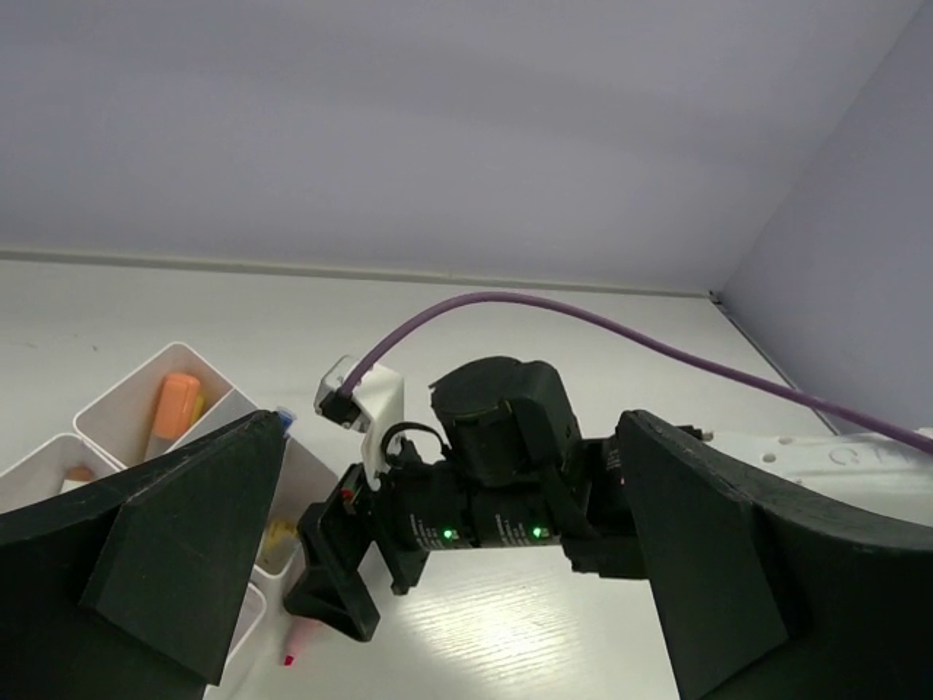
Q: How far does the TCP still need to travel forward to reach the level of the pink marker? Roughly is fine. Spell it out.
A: twenty-five millimetres
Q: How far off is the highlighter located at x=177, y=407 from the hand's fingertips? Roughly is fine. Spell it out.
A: two hundred ninety-seven millimetres
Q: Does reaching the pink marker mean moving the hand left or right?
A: left
